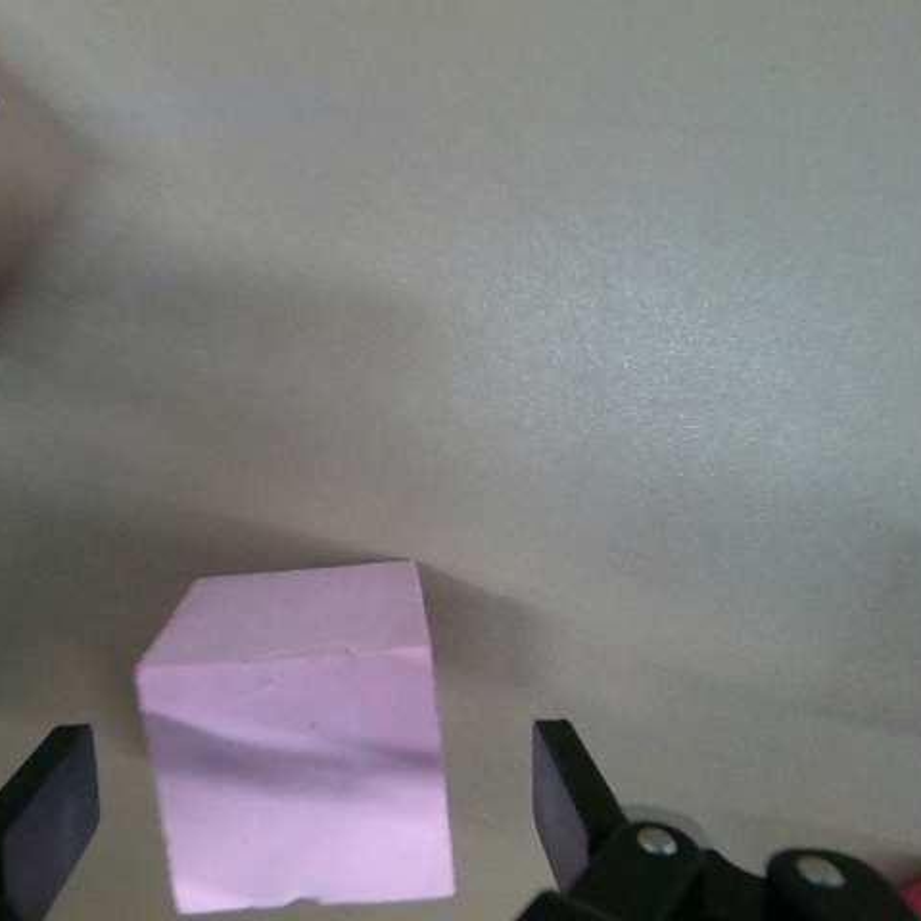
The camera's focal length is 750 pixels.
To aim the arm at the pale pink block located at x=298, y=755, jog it 0.3 cm to the left and 0.1 cm down.
